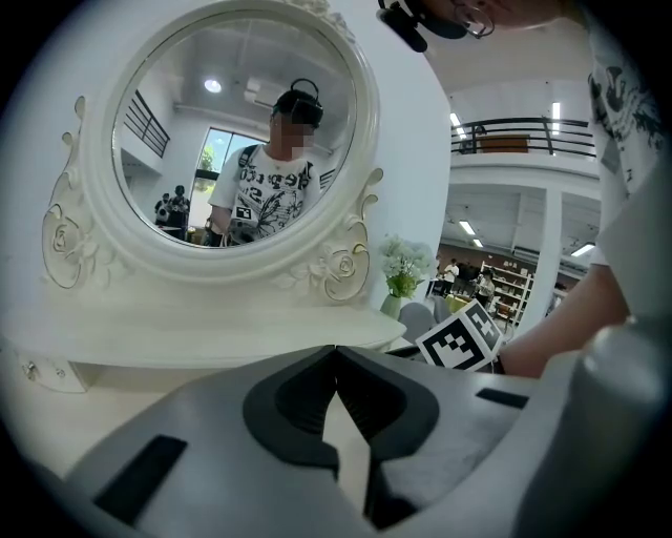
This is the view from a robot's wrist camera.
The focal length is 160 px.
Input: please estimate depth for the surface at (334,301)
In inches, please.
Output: Roughly 13.5 in from the viewpoint.
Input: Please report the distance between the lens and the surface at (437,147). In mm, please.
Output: The camera is 535 mm from the surface at (437,147).
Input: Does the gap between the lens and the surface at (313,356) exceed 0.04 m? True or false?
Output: true
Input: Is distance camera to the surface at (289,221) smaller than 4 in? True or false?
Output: false
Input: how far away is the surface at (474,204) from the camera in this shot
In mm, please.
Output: The depth is 2752 mm.
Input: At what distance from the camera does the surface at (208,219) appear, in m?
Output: Estimated at 0.207 m.
